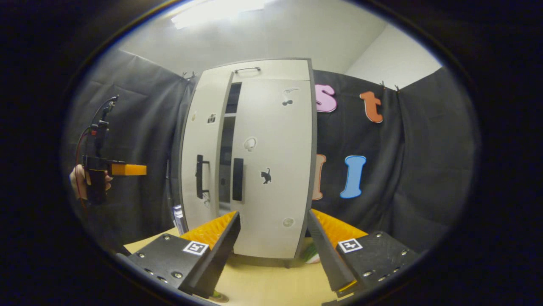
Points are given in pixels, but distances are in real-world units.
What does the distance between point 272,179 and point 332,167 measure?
52.8cm

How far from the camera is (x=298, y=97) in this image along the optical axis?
448 mm

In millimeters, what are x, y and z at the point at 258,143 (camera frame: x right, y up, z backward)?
(-44, 48, -454)

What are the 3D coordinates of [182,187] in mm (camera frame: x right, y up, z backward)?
(-379, -147, -470)

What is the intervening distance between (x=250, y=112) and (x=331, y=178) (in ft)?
2.190

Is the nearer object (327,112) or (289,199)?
(289,199)

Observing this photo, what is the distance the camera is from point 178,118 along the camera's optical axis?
982 mm

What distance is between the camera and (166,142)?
36.74 inches

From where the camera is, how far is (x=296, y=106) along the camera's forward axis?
447 millimetres

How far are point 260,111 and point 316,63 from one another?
2215mm

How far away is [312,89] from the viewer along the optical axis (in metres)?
0.450

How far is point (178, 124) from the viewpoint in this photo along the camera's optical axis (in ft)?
3.217

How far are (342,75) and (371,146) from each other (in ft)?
2.108

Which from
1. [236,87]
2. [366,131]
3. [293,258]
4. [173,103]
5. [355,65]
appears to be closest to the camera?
[293,258]

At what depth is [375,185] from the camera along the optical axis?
0.747m

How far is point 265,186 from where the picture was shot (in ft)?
1.462

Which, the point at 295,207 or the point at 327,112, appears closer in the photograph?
the point at 295,207

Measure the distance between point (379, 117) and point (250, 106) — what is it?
914mm

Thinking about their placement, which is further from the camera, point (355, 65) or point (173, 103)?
point (355, 65)

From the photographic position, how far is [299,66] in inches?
18.56

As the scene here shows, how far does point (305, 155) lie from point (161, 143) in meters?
1.154

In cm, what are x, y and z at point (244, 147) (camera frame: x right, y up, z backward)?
(-9.6, 3.4, -45.9)

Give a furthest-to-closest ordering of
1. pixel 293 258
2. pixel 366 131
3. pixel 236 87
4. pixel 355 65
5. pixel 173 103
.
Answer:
1. pixel 355 65
2. pixel 173 103
3. pixel 366 131
4. pixel 236 87
5. pixel 293 258
